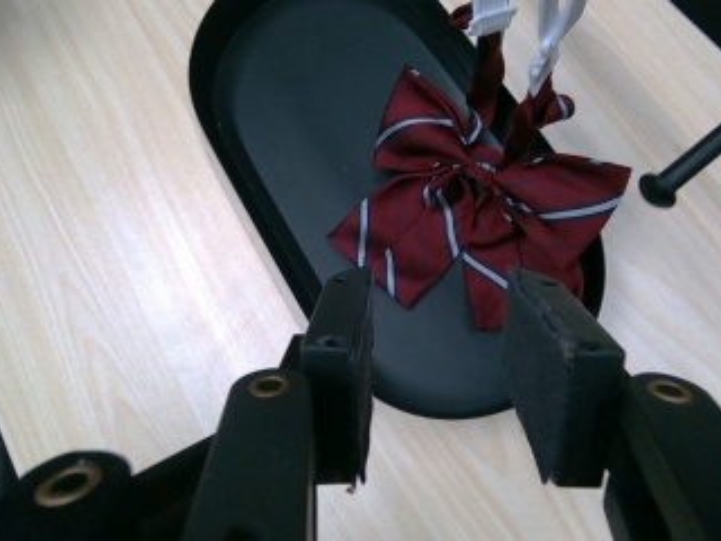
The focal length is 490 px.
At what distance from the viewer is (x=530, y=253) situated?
25.9 centimetres

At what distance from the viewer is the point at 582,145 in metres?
0.279

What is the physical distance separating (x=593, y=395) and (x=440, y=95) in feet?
0.706

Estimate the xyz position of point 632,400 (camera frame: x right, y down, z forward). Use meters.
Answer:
(0.038, 0.018, 0.065)

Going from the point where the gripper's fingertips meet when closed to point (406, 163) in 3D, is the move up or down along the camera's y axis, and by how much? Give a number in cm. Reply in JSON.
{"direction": "up", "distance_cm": 6.8}

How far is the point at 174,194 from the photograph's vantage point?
31.4 centimetres

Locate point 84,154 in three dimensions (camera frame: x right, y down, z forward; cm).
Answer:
(-18.0, -7.6, 33.1)

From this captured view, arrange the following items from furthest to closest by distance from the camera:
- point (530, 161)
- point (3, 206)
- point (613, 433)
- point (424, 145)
point (3, 206) > point (424, 145) > point (530, 161) > point (613, 433)

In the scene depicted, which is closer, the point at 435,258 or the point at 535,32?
the point at 435,258

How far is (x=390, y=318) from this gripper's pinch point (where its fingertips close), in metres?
0.165

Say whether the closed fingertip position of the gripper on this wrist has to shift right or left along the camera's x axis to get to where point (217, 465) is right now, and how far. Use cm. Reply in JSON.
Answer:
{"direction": "left", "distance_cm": 3.2}

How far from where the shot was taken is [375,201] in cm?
27.8

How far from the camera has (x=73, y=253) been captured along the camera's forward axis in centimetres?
31.7

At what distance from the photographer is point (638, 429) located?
2.42 inches

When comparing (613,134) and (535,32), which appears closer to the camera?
(613,134)

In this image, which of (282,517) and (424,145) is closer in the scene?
(282,517)

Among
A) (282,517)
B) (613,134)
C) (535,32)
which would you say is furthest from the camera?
(535,32)

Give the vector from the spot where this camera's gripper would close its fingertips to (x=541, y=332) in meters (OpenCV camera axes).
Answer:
(0.014, 0.002, -0.032)

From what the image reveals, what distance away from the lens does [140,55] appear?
13.40 inches

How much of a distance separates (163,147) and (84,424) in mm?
175

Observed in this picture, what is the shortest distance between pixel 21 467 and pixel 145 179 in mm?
184

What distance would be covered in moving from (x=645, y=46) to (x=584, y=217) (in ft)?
0.463

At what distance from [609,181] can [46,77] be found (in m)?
0.367

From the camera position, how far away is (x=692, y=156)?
0.093m

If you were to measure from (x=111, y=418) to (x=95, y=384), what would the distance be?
0.89 inches

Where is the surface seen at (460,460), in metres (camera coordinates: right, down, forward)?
(0.054, 0.101, 0.256)

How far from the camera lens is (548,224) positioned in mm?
238
